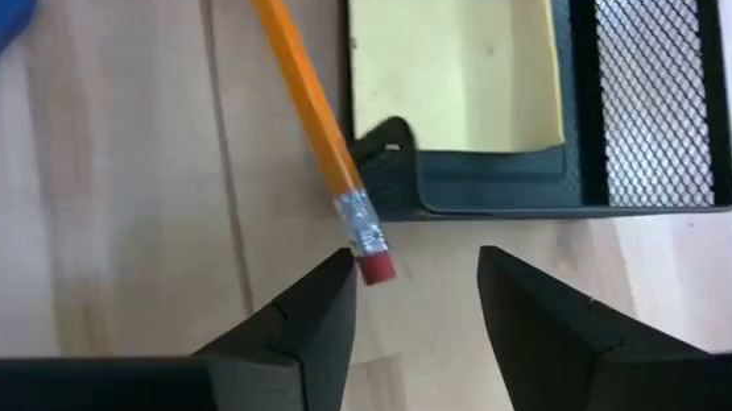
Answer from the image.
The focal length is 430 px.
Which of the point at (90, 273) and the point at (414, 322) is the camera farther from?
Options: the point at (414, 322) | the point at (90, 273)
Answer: the point at (414, 322)
